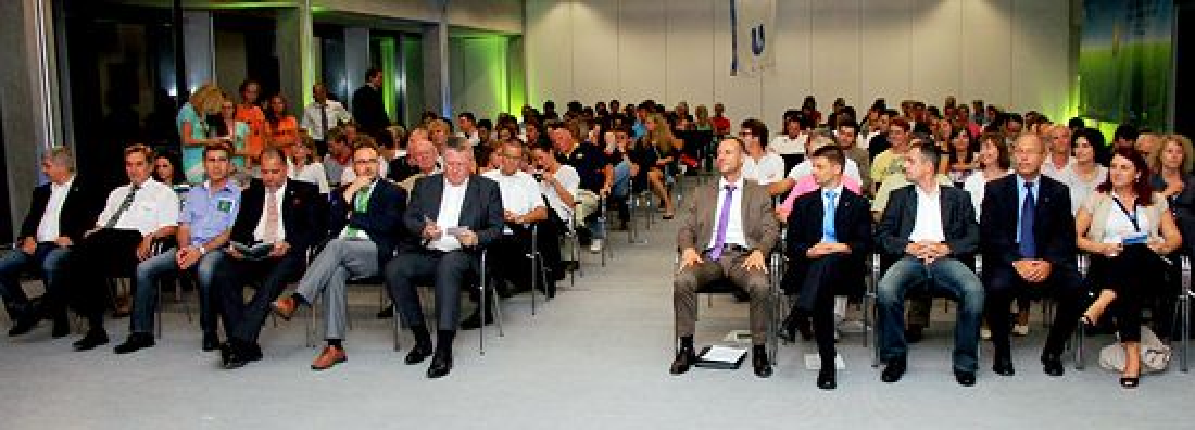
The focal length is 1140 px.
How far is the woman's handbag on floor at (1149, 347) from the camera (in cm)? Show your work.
Edge pixels: (1099, 352), (1171, 352)
True size ~ 36.3 cm
Size in pixels = 1171 - 1099 = 72 px
Distance from the camera = focal length * true size / size in pixels = 1140 * 36.3 / 72 = 574.8 cm
